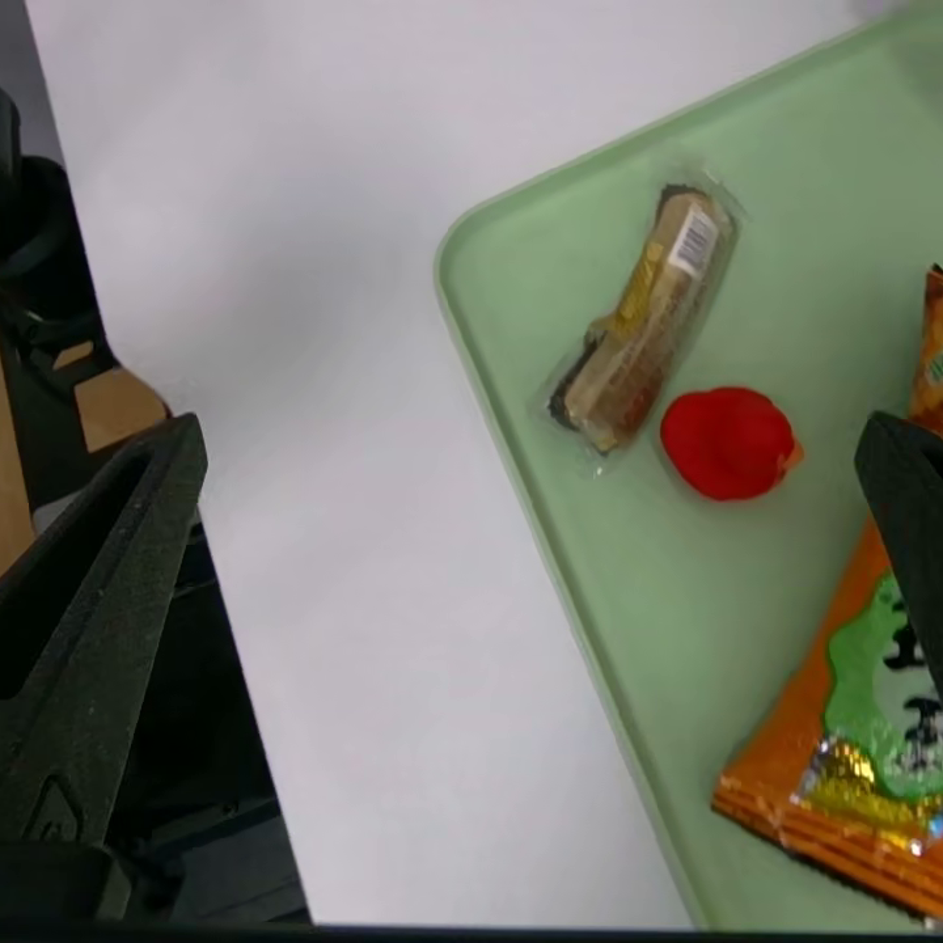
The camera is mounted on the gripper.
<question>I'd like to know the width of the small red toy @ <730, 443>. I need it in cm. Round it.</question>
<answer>4 cm.</answer>
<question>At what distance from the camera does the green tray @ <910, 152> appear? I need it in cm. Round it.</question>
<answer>36 cm.</answer>
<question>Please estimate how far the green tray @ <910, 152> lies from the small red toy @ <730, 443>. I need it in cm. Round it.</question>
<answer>17 cm.</answer>
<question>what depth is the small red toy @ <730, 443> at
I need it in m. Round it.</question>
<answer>0.31 m.</answer>
